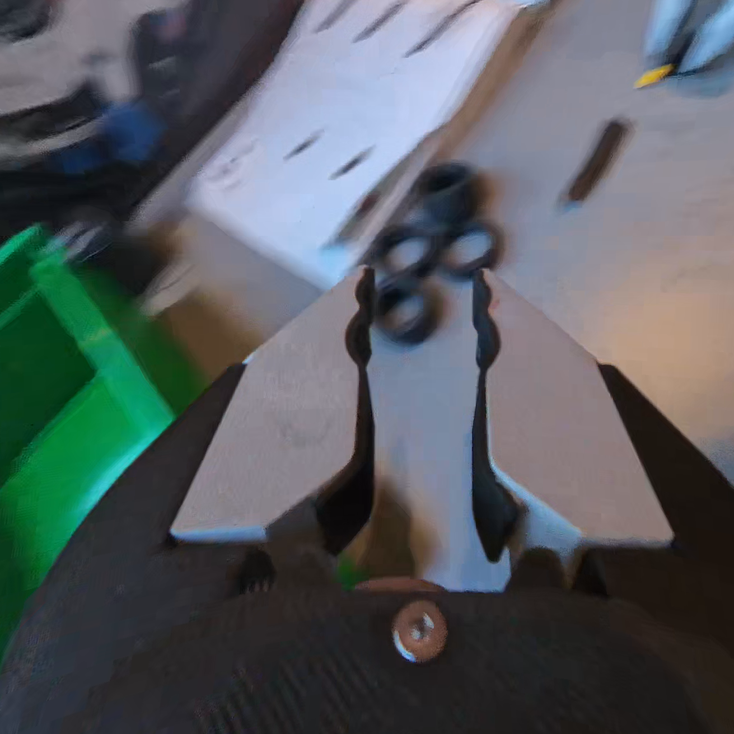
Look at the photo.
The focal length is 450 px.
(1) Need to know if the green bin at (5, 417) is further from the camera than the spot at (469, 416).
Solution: Yep
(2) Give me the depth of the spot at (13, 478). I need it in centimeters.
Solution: Roughly 39.2 cm
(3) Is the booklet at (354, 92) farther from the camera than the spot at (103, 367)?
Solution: Yep
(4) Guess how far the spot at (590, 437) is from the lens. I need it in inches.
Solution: Roughly 2.9 in
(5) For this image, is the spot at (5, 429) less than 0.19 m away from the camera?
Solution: Nope
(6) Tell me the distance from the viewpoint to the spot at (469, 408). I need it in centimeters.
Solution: Roughly 26.3 cm
